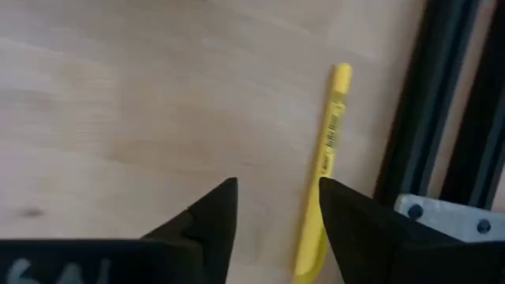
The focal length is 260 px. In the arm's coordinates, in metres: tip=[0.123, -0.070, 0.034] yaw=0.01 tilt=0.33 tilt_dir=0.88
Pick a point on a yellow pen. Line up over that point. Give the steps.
Yellow pen: at (327, 154)
Where the gripper would land: (254, 165)
Offset right in the picture ≈ 0.047 m
Offset up in the picture ≈ 0.006 m
Picture right, in the arm's axes = (cos(yaw), sin(yaw)) = (cos(0.01), sin(0.01)) = (1.000, 0.010)
Picture up, in the arm's axes = (-sin(yaw), cos(yaw)) = (-0.010, 1.000)
Move = offset right · picture right + offset up · picture up = 0.047 · (1.000, 0.010) + 0.006 · (-0.010, 1.000) = (0.047, 0.006) m
New position = tip + move = (0.123, -0.070) + (0.047, 0.006) = (0.170, -0.064) m
Distance to move = √(0.047² + 0.006²) = 0.047 m
Lined up before the move (within 0.02 m)? 0.047 ≥ 0.02, so no
